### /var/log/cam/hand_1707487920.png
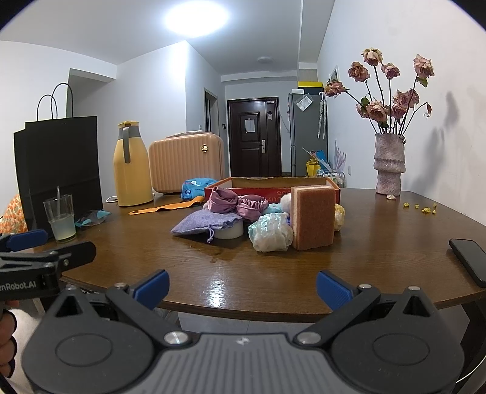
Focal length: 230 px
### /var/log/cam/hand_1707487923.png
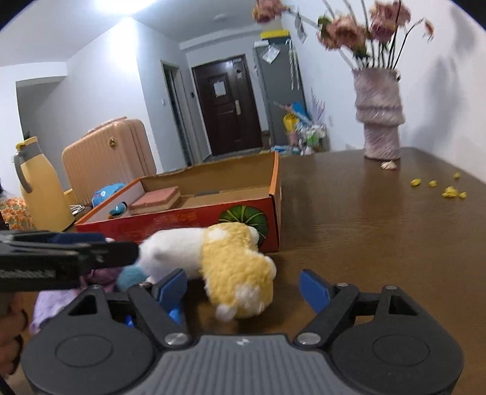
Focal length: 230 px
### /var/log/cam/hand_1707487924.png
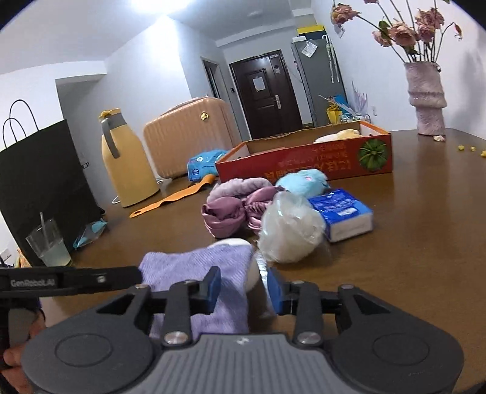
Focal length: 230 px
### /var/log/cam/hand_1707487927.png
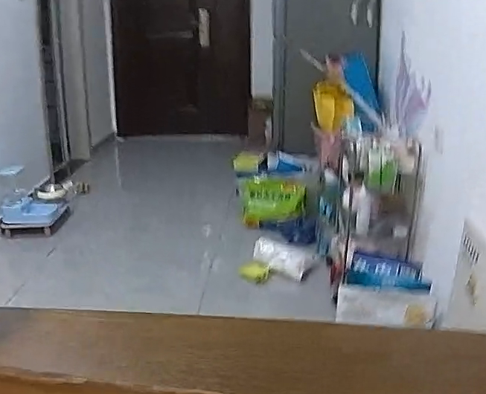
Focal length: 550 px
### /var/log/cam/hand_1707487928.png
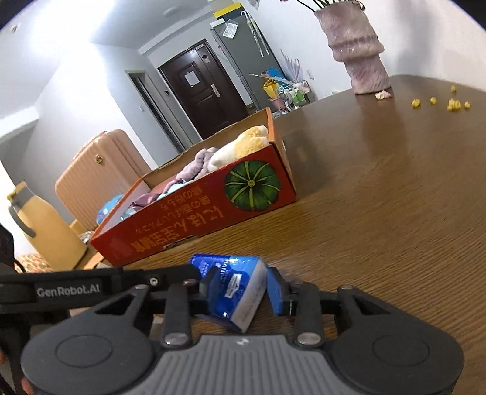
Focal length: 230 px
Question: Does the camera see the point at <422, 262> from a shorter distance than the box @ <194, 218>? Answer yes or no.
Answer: Yes

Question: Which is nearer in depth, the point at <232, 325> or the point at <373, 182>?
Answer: The closer one is the point at <232, 325>.

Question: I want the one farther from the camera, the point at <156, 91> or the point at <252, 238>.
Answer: Looks like the point at <156, 91>.

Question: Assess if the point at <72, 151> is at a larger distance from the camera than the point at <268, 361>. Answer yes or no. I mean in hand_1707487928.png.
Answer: Yes

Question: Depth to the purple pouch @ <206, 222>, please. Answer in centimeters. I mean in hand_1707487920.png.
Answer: The camera is 39.0 cm from the purple pouch @ <206, 222>.

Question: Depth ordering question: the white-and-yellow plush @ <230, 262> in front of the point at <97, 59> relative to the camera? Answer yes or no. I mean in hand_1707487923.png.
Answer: Yes

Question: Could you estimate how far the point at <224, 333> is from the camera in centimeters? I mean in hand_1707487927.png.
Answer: Around 57.6 cm.

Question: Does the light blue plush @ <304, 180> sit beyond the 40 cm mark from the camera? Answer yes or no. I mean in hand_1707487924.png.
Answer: No

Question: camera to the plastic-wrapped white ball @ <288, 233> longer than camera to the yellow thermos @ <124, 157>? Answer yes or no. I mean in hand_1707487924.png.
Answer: No

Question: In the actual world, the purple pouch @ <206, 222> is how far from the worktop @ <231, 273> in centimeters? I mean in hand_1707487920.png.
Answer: Somewhere around 12.0 cm.

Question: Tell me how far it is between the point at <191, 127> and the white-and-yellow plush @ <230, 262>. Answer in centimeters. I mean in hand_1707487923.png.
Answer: That's roughly 427.6 cm.

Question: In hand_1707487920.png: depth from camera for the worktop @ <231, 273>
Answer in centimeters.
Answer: Close to 30.1 cm.

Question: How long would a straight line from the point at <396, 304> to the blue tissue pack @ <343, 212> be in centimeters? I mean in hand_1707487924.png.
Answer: Roughly 11.4 cm in a straight line.

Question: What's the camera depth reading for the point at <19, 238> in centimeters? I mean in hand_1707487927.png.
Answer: That's 277.0 cm.

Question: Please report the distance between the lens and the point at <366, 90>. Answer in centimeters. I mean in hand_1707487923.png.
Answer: That's 41.7 cm.

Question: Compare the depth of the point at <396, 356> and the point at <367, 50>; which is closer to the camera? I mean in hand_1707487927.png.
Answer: Closer: the point at <396, 356>

